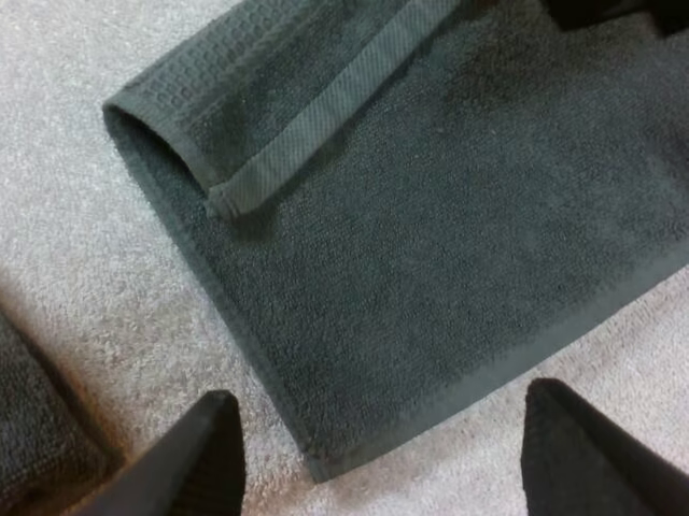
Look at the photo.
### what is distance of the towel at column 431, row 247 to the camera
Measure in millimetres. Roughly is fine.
296 millimetres

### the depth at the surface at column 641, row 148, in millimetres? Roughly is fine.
311 millimetres

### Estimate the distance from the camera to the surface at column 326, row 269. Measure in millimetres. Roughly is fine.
291 millimetres

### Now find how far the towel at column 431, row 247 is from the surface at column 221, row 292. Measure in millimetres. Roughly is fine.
95 millimetres

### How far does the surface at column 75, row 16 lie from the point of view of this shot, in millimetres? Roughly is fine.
302 millimetres

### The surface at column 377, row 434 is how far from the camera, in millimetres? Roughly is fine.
281 millimetres

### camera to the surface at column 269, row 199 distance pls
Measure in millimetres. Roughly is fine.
294 millimetres

